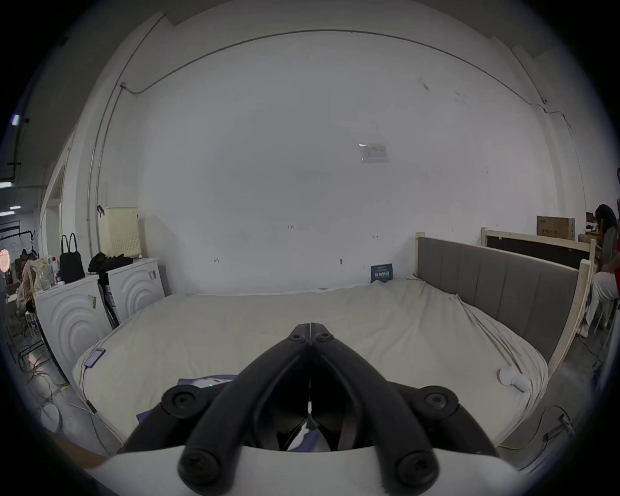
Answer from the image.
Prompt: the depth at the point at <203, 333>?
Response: 725 millimeters

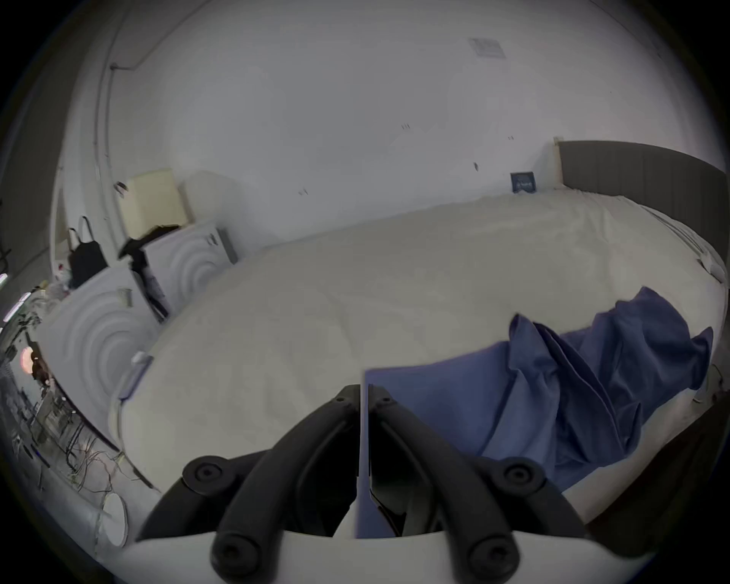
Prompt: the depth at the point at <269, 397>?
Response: 316 millimeters

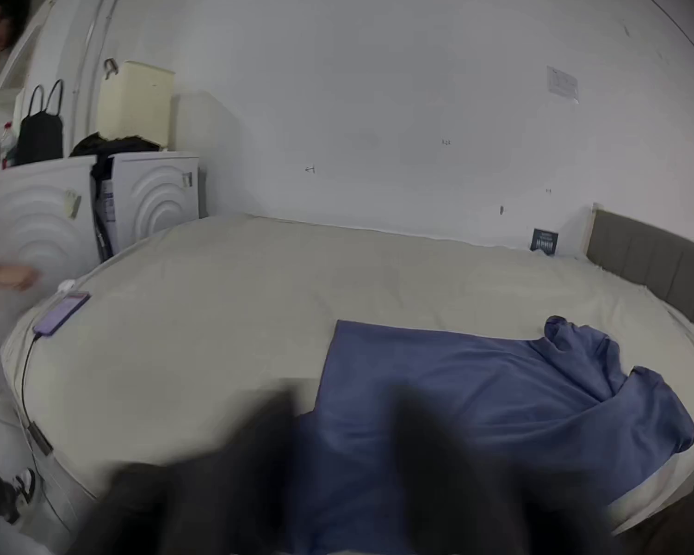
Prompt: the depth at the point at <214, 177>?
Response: 1297 millimeters

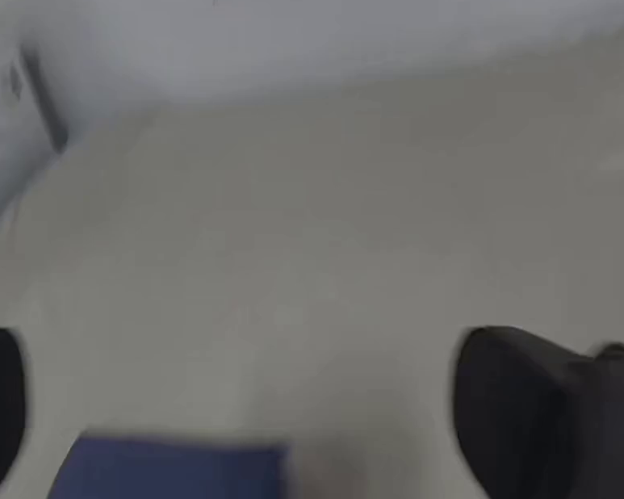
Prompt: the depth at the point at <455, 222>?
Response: 625 millimeters

